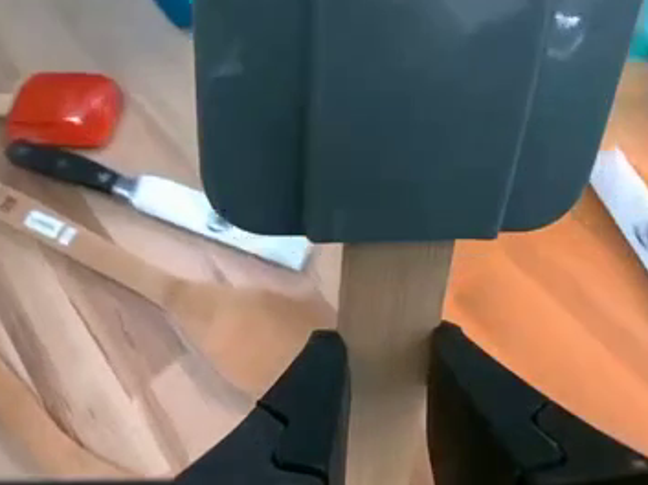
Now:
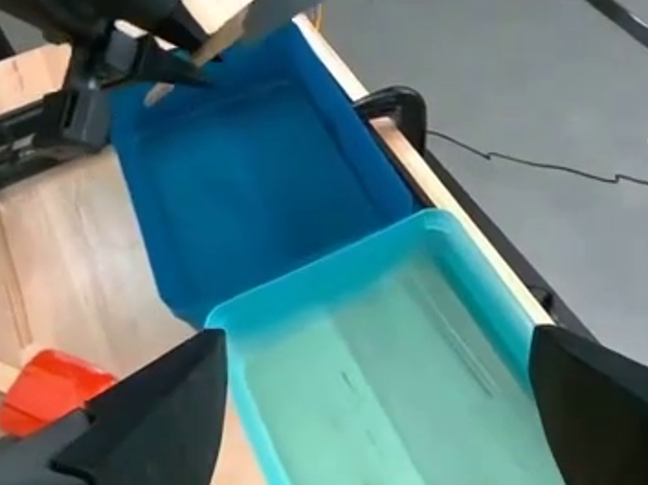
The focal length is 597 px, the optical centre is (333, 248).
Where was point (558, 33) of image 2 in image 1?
out of view
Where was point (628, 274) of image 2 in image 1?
hidden
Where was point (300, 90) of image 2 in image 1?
out of view
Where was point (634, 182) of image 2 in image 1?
out of view
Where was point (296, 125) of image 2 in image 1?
out of view
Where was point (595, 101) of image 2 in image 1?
out of view
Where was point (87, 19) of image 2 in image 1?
out of view
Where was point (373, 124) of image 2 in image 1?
out of view
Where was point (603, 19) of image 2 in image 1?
out of view
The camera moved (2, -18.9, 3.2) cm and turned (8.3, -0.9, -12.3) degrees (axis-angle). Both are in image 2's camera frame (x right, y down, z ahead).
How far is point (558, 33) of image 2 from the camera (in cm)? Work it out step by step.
In image 1: out of view, so can't triangulate
Depth ≈ 184.4 cm
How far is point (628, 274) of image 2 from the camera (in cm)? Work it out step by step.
In image 1: hidden, so can't triangulate
Depth ≈ 137.6 cm
